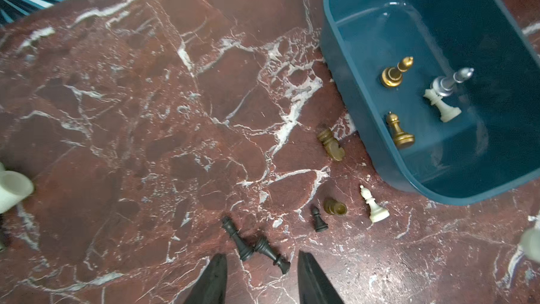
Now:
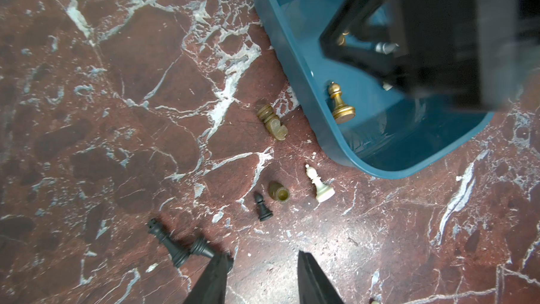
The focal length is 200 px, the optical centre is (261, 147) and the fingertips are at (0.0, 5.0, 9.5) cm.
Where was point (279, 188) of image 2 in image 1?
[336, 203]
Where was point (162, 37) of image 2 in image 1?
[243, 70]
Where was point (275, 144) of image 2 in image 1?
[332, 164]
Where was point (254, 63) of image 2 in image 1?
[316, 93]
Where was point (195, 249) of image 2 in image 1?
[259, 248]
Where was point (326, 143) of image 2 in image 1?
[383, 165]
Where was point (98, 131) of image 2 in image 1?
[190, 141]
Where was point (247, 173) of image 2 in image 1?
[305, 187]
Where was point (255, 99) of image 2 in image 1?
[316, 123]
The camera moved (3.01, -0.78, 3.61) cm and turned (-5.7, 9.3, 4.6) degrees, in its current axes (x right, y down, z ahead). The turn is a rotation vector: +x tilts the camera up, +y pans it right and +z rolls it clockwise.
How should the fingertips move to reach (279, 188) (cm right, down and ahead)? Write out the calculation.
Same point in image 1: (336, 203)
Lens distortion: small
Corrected for the turn = (336, 203) rotated by (5.7, -9.3, -4.6) degrees = (303, 175)
Shift in x = 303 - 279 = 24 px
Pixels from centre = 303 - 261 = 42 px
Depth = (focal length × move right - pixels from centre × move ahead) / shift = (200 × 3.01 - 42 × 3.61) / 24 = (602 - 151.62) / 24 = 450.38 / 24 = 18.8 cm
Right of the camera ≈ 1.6 cm
Down from the camera ≈ 3.6 cm
From the fingertips = (right, down, depth) - fingertips = (1.6, 3.6, 18.8) - (0.0, 5.0, 9.5) = (1.6, -1.4, 9.3) cm
Between the fingers? no
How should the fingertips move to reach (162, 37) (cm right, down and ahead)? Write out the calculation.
Same point in image 1: (243, 70)
Lens distortion: small
Corrected for the turn = (243, 70) rotated by (5.7, -9.3, -4.6) degrees = (200, 46)
Shift in x = 200 - 162 = 38 px
Pixels from centre = 200 - 261 = -61 px
Depth = (focal length × move right - pixels from centre × move ahead) / shift = (200 × 3.01 - (-61) × 3.61) / 38 = (602 - (-220.21)) / 38 = 822.21 / 38 = 21.6 cm
Right of the camera ≈ -10.7 cm
Down from the camera ≈ -11.1 cm
From the fingertips = (right, down, depth) - fingertips = (-10.7, -11.1, 21.6) - (0.0, 5.0, 9.5) = (-10.7, -16.1, 12.1) cm
Between the fingers? no
